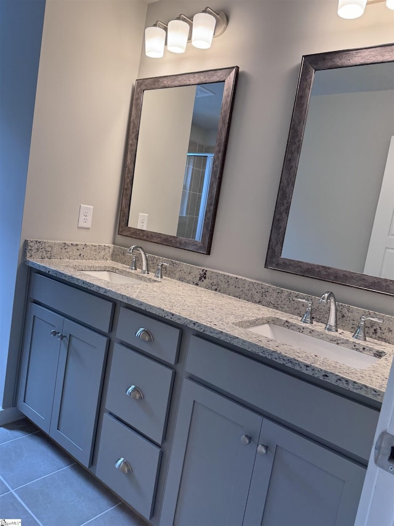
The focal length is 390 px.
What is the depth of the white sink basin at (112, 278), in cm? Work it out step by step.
Opposite edges: (82, 272), (143, 282)
True size ~ 31.5 cm
Size in pixels = sqrt((143 - 82)**2 + (282 - 272)**2) = 62 px
Depth = focal length * true size / size in pixels = 390 * 31.5 / 62 = 198.1 cm
